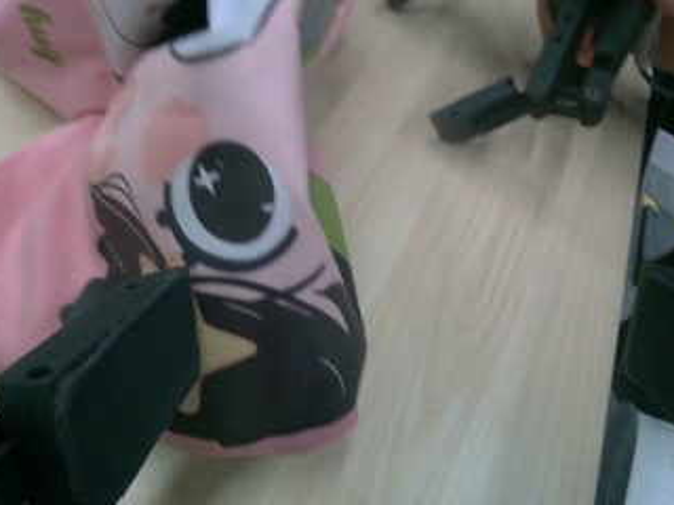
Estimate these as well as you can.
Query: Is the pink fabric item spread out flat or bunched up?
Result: The pink fabric item is bunched up.
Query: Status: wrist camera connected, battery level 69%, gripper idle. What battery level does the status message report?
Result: The reported battery level is 69%.
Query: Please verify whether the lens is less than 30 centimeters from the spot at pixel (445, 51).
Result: Yes.
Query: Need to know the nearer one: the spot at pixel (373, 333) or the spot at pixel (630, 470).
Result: The spot at pixel (373, 333).
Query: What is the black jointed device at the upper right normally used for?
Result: Gripping and holding objects.
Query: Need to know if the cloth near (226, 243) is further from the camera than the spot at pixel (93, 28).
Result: No.
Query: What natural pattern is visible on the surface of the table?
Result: The table surface shows a light wood grain pattern.
